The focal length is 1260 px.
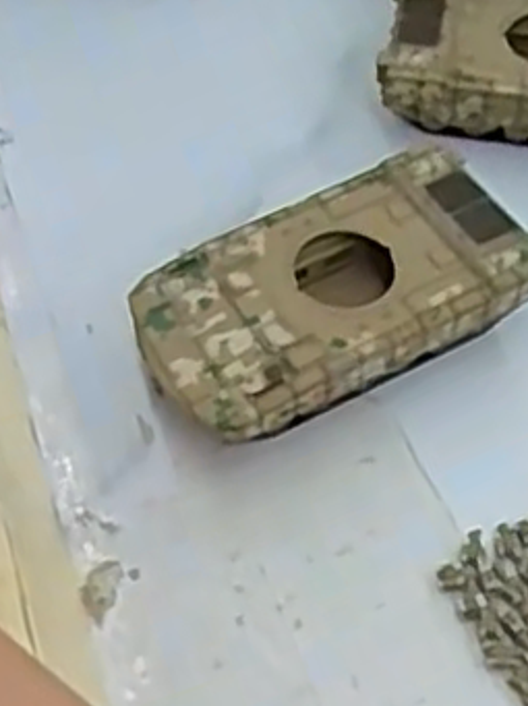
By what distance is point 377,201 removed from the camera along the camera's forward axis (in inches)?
12.75

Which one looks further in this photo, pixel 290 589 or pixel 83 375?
pixel 83 375

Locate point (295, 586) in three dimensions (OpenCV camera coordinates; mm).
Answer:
(7, 52, 289)

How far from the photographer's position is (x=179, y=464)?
30.9cm

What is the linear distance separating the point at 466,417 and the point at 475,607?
0.05 m

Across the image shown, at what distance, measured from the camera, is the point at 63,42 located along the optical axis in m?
0.40

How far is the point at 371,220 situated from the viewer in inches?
12.61

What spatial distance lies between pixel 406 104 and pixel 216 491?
12.8 cm

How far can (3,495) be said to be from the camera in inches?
11.78

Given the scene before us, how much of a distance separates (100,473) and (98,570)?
0.084ft

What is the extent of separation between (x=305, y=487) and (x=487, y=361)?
6.0 centimetres

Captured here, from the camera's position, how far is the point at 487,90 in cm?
34.7

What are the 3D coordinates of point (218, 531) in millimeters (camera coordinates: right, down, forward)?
(-11, 41, 297)

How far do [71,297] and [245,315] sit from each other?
61mm

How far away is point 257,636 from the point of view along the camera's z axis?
0.28m

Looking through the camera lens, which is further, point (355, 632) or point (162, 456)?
point (162, 456)

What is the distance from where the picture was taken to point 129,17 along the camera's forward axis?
16.13 inches

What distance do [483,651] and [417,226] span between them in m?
0.10

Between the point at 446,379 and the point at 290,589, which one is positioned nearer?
the point at 290,589

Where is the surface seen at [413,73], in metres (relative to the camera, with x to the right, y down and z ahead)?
(0.042, -0.078, 0.350)

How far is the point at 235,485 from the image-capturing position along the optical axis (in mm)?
306
